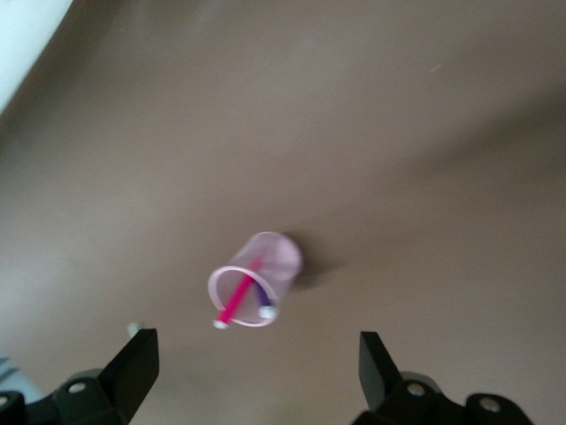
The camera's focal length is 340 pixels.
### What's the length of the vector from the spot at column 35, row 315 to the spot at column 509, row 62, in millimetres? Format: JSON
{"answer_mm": 1131}

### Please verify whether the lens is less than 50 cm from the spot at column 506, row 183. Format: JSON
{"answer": true}

